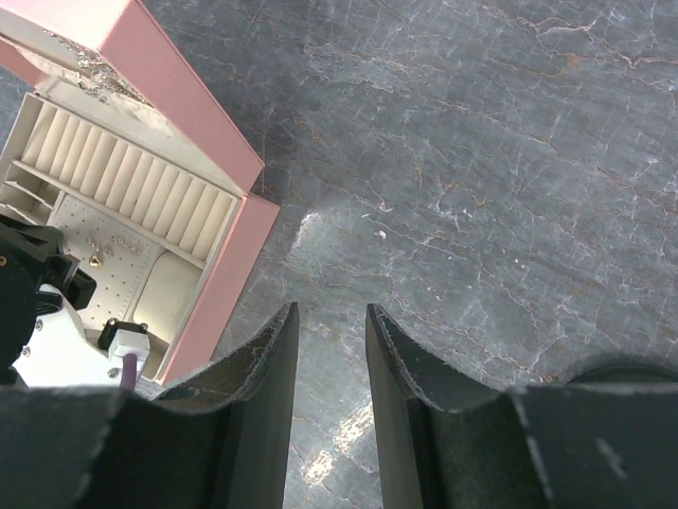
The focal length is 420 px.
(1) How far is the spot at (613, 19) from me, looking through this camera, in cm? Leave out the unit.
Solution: 33.8
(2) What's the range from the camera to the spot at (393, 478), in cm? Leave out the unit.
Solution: 8.4
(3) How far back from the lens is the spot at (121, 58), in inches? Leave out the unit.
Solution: 6.5
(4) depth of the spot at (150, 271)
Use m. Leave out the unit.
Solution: 0.342
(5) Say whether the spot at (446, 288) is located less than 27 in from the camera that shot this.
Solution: Yes.
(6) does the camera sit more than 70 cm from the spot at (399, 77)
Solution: No.
